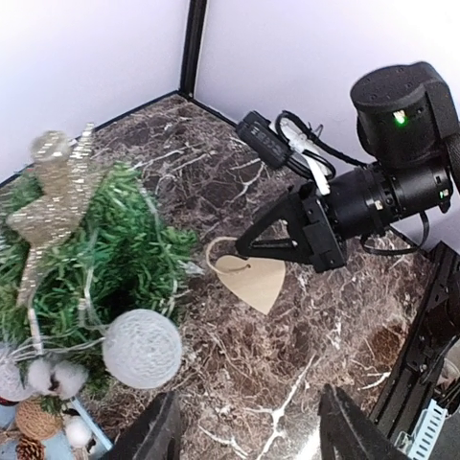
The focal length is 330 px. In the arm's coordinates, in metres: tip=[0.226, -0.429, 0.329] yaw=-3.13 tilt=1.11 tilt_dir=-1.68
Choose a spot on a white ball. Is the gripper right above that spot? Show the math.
White ball: at (141, 347)
Going straight down, the gripper lands at: (190, 440)
Offset right in the picture ≈ -0.045 m
Offset up in the picture ≈ 0.041 m
Picture right, in the arm's axes = (cos(yaw), sin(yaw)) = (cos(-3.13), sin(-3.13)) = (-1.000, -0.012)
Picture up, in the arm's axes = (-sin(yaw), cos(yaw)) = (0.012, -1.000)
Move = offset right × picture right + offset up × picture up = -0.045 × (-1.000, -0.012) + 0.041 × (0.012, -1.000) = (0.045, -0.040) m
Target = tip + move = (0.226, -0.429) + (0.045, -0.040) = (0.271, -0.469) m
Length of the move = √(0.045² + (-0.040)²) = 0.060 m
Lined up (within 0.02 m)? 0.060 ≥ 0.02, so no
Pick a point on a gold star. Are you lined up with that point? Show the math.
Gold star: at (48, 197)
Going straight down, the gripper lands at: (190, 440)
Offset right in the picture ≈ -0.093 m
Offset up in the picture ≈ 0.080 m
Picture right, in the arm's axes = (cos(yaw), sin(yaw)) = (cos(-3.13), sin(-3.13)) = (-1.000, -0.012)
Picture up, in the arm's axes = (-sin(yaw), cos(yaw)) = (0.012, -1.000)
Move = offset right × picture right + offset up × picture up = -0.093 × (-1.000, -0.012) + 0.080 × (0.012, -1.000) = (0.094, -0.079) m
Target = tip + move = (0.226, -0.429) + (0.094, -0.079) = (0.320, -0.508) m
Length of the move = √(0.094² + (-0.079)²) = 0.123 m
Lined up (within 0.02 m)? 0.123 ≥ 0.02, so no
